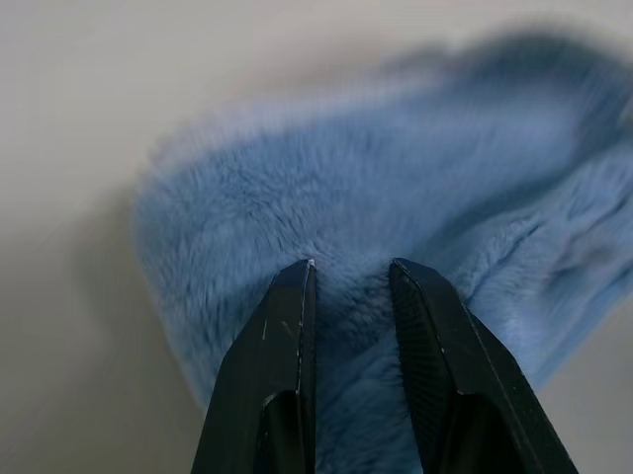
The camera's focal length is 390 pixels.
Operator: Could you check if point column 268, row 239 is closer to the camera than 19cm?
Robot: Yep.
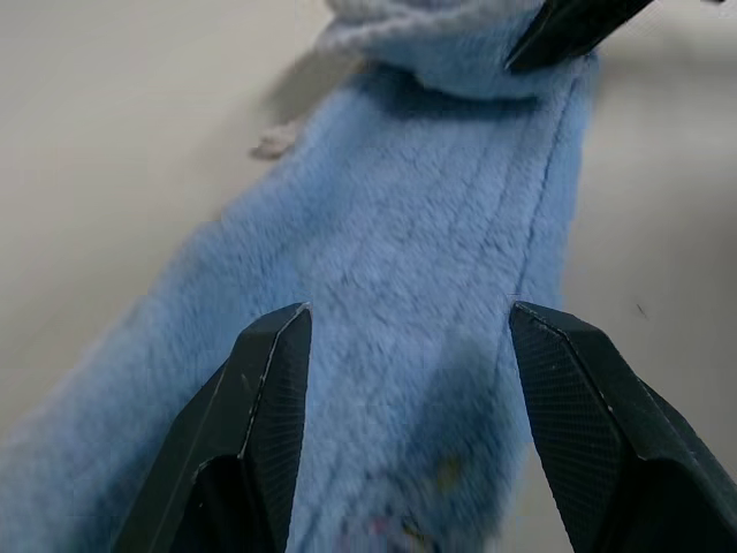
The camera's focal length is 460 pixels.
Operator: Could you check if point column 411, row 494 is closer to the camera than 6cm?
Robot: Nope.
